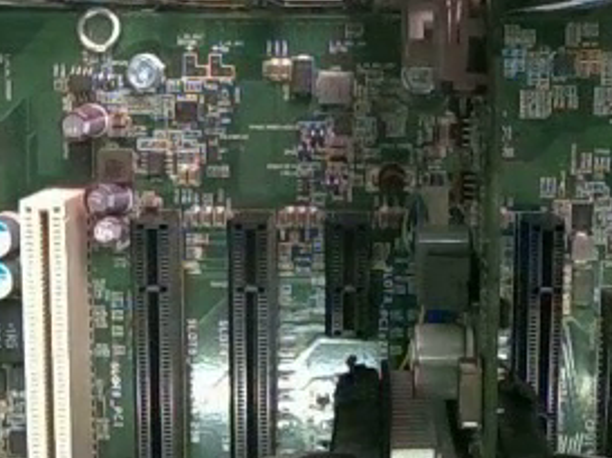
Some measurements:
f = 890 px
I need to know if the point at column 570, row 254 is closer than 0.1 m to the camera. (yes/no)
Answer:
no
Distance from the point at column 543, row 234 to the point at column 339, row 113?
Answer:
around 0.050 m
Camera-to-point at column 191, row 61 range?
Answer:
around 0.188 m
